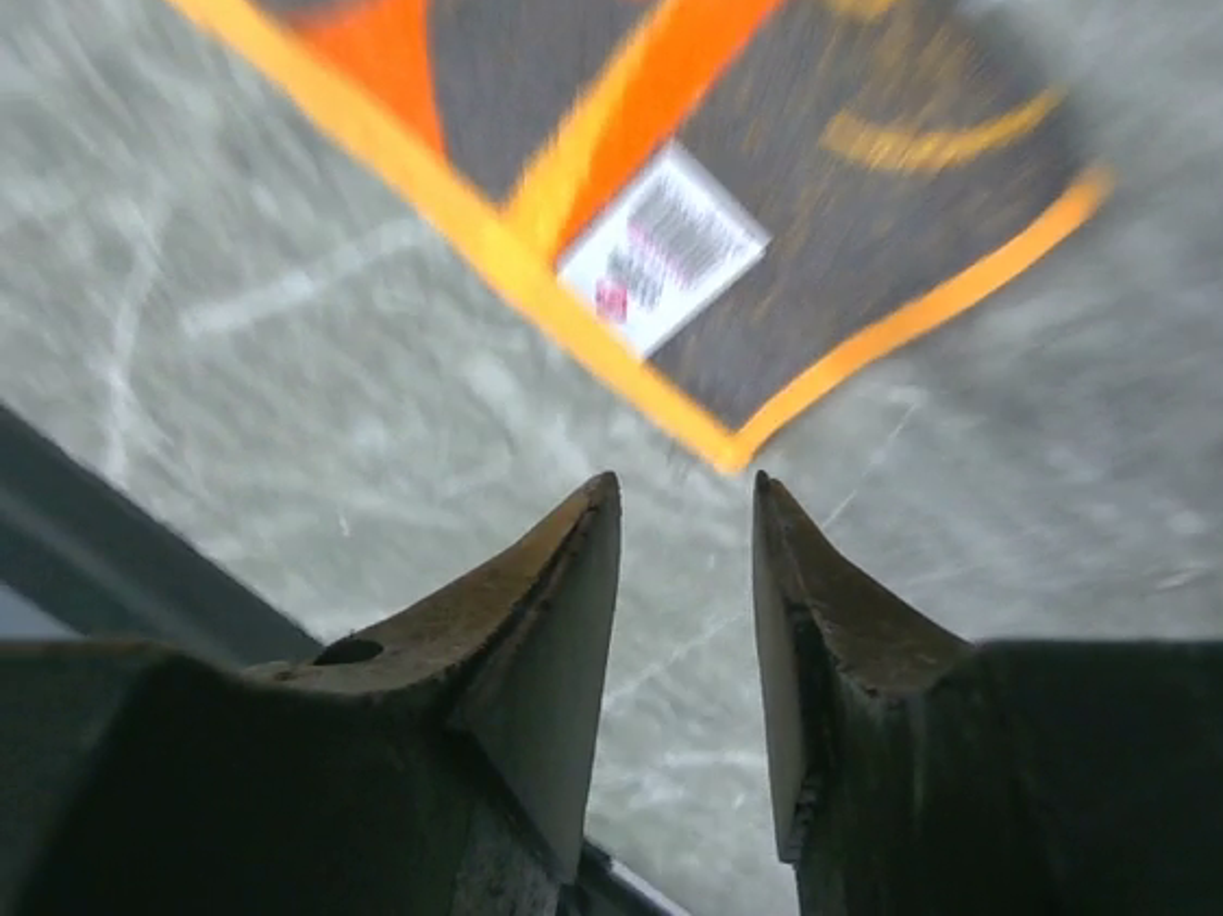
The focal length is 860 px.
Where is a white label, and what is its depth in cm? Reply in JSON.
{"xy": [660, 244], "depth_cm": 20.6}
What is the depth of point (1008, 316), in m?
0.19
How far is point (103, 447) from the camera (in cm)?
31.3
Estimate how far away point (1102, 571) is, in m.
0.22
